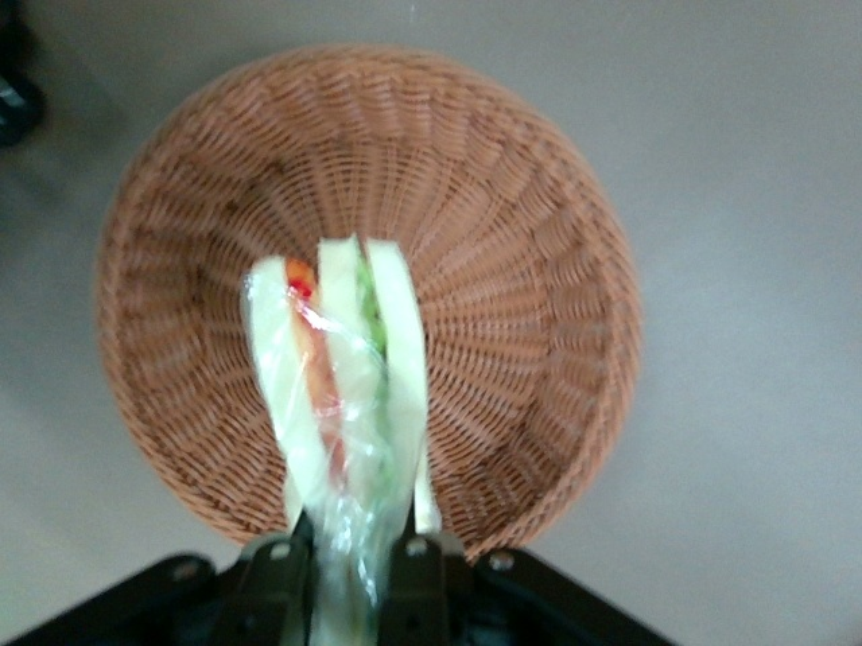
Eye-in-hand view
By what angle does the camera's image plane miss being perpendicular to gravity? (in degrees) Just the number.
14

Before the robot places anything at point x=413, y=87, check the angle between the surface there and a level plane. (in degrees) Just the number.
52

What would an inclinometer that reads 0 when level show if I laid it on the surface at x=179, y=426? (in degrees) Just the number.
57

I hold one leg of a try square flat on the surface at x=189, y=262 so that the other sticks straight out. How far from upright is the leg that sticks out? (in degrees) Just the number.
58

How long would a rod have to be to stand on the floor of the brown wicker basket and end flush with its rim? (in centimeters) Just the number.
4

